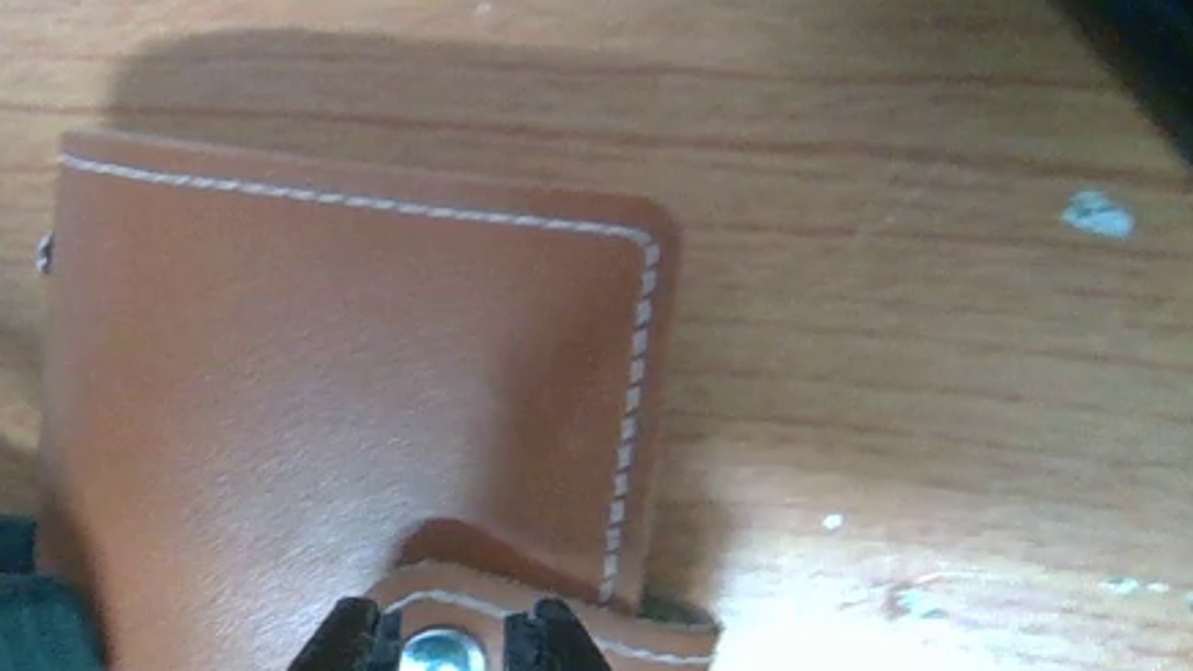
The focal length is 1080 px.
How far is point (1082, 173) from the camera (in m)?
0.108
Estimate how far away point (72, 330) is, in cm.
13.4
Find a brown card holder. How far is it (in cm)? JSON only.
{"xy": [332, 379], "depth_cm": 12.3}
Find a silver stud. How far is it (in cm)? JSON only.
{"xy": [441, 666], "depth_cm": 12.1}
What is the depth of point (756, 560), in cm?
12.3
